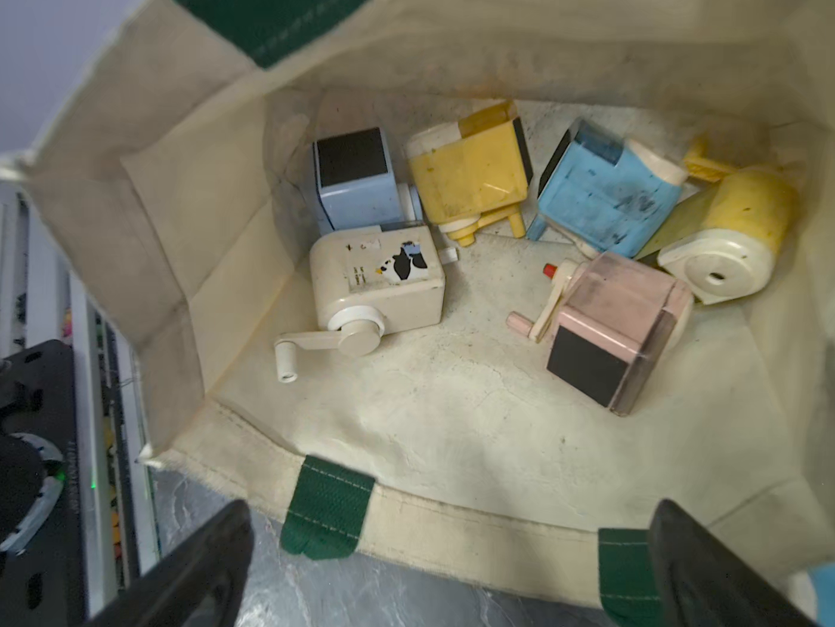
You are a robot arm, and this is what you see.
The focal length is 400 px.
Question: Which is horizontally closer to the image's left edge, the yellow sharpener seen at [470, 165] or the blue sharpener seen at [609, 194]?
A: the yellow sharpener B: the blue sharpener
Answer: A

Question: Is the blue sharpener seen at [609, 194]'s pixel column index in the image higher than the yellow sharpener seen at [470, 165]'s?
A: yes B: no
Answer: A

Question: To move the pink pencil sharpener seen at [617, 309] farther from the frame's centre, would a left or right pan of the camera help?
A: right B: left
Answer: B

